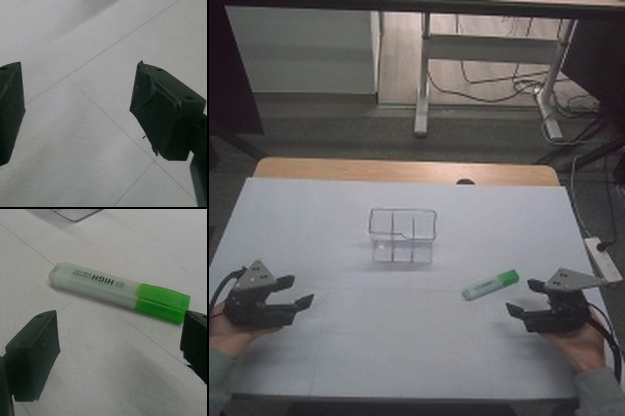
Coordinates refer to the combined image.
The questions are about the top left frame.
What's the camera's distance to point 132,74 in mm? ~194 mm.
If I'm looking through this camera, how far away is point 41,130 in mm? ~152 mm.
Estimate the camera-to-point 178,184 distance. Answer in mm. ~156 mm.
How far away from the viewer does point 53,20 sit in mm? ~210 mm.
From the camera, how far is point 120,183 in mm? ~147 mm.
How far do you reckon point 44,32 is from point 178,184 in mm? ~168 mm.
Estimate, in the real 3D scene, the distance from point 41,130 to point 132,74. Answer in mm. ~93 mm.
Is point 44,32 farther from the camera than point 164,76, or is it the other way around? Point 44,32.
